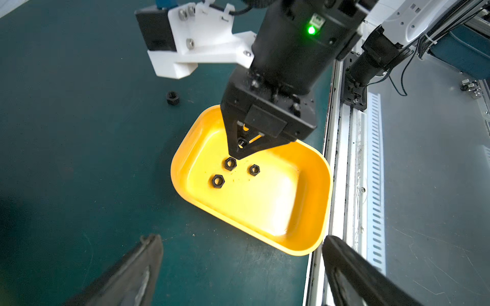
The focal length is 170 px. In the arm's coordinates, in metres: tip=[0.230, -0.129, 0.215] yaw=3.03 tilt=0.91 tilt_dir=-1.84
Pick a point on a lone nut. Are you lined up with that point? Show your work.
Lone nut: at (172, 98)
Where the gripper would land if it went straight down: (218, 235)
Offset right in the image ≈ -0.105 m
Offset up in the image ≈ 0.237 m
Image right, in the arm's axes = (cos(yaw), sin(yaw)) = (cos(3.03), sin(3.03)) = (-0.994, 0.111)
Image up, in the arm's axes = (-sin(yaw), cos(yaw)) = (-0.111, -0.994)
Move = offset right × image right + offset up × image up = -0.105 × (-0.994, 0.111) + 0.237 × (-0.111, -0.994) = (0.078, -0.247) m
New position = tip + move = (0.230, -0.129) + (0.078, -0.247) = (0.308, -0.376) m
Length of the move = √(0.078² + (-0.247)²) = 0.259 m
Lined up (within 0.02 m)? 0.259 ≥ 0.02, so no
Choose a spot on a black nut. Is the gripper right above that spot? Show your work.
Black nut: at (242, 143)
Where the gripper would land if it went straight down: (218, 235)
Offset right in the image ≈ 0.012 m
Offset up in the image ≈ 0.090 m
Image right, in the arm's axes = (cos(yaw), sin(yaw)) = (cos(3.03), sin(3.03)) = (-0.994, 0.111)
Image up, in the arm's axes = (-sin(yaw), cos(yaw)) = (-0.111, -0.994)
Move = offset right × image right + offset up × image up = 0.012 × (-0.994, 0.111) + 0.090 × (-0.111, -0.994) = (-0.022, -0.088) m
New position = tip + move = (0.230, -0.129) + (-0.022, -0.088) = (0.208, -0.217) m
Length of the move = √((-0.022)² + (-0.088)²) = 0.091 m
Lined up (within 0.02 m)? 0.091 ≥ 0.02, so no
